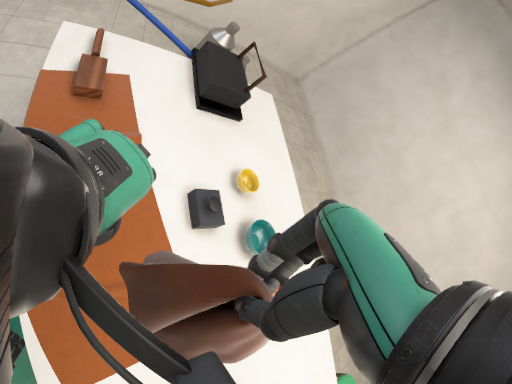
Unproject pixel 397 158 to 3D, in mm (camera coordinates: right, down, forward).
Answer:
(1662, -394, 2577)

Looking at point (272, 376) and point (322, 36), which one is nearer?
point (272, 376)

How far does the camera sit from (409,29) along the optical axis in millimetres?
2344

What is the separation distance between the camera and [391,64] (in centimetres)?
258.1

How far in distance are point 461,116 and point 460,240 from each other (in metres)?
1.36

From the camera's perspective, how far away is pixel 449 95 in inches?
82.22

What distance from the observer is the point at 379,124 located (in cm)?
273.8

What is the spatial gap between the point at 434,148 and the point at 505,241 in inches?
52.45

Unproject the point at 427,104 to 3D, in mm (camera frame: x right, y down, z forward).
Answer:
(2000, -1020, 2293)

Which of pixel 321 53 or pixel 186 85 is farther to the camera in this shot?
pixel 321 53

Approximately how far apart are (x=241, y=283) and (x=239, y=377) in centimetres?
68.8

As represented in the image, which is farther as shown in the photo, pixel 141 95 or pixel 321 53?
pixel 321 53

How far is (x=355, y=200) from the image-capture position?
9.663 ft

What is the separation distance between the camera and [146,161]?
0.18 metres

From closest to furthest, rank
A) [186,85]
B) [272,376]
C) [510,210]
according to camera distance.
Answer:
[272,376] → [186,85] → [510,210]

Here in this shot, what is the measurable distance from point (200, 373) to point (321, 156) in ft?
11.12

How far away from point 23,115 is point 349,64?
11.894ft

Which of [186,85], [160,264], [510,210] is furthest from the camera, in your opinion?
[510,210]

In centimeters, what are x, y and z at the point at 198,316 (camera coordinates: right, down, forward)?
(-4.9, 10.6, 19.0)

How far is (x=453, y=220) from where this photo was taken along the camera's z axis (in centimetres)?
207.6

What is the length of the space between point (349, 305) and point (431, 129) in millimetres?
3042

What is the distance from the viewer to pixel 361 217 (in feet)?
0.37

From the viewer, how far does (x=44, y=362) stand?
11.77 inches
